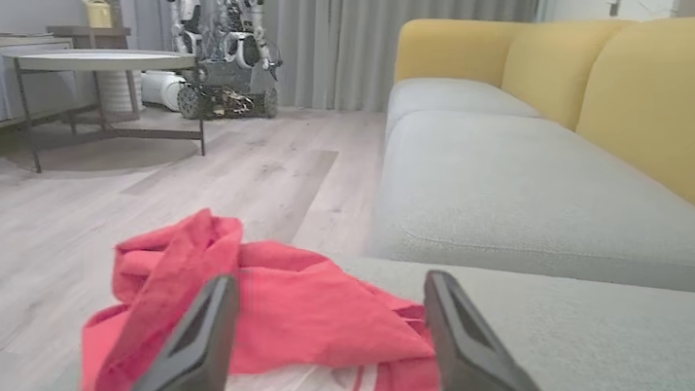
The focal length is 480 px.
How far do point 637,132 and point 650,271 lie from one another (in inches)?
26.88

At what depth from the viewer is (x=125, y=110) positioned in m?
3.08

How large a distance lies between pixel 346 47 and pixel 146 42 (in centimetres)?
159.0

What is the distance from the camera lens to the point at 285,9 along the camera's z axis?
144.32 inches

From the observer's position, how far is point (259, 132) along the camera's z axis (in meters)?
2.87

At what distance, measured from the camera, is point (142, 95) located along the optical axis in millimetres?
3450

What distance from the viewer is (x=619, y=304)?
0.44 metres

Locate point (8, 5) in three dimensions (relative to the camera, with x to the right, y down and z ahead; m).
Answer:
(-1.783, -1.004, 2.493)

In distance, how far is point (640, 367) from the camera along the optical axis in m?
0.34

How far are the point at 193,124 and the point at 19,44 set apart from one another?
1.02 meters

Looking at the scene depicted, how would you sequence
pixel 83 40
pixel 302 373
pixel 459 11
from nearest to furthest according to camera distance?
pixel 302 373
pixel 83 40
pixel 459 11

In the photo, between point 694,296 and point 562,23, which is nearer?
point 694,296

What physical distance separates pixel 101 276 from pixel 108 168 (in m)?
1.01

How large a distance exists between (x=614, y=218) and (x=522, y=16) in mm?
3196

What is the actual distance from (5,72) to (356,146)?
5.570 feet

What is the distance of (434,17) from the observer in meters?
3.59

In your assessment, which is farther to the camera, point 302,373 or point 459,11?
point 459,11

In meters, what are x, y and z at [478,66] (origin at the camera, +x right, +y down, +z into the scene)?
(0.737, -0.718, 2.793)

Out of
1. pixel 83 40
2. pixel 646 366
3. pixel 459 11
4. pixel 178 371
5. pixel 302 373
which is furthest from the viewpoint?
pixel 459 11

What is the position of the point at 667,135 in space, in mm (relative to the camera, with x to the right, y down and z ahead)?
(690, -128, 1059)

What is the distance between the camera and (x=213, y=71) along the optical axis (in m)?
3.24

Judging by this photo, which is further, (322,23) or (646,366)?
(322,23)

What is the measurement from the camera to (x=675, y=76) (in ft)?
3.54
